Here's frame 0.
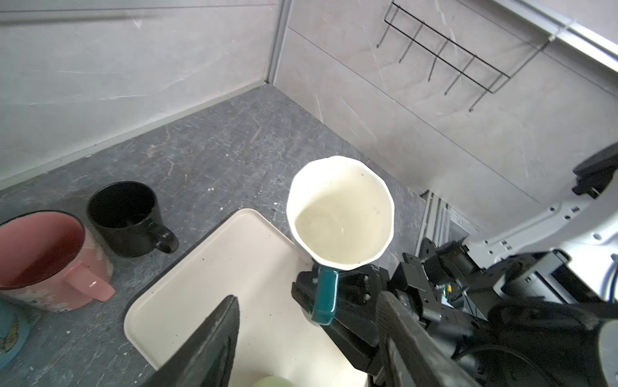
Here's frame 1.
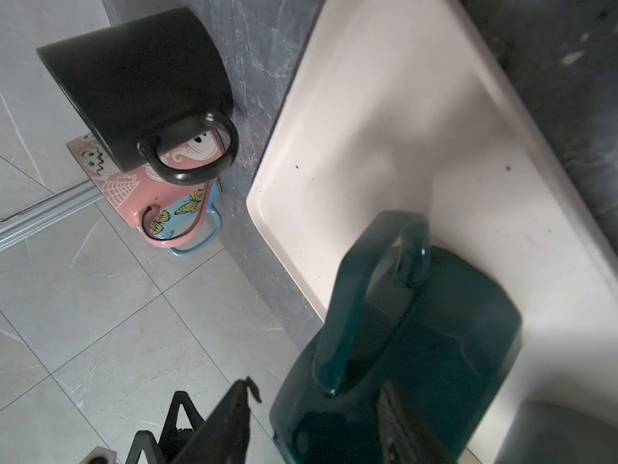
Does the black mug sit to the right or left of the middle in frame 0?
Left.

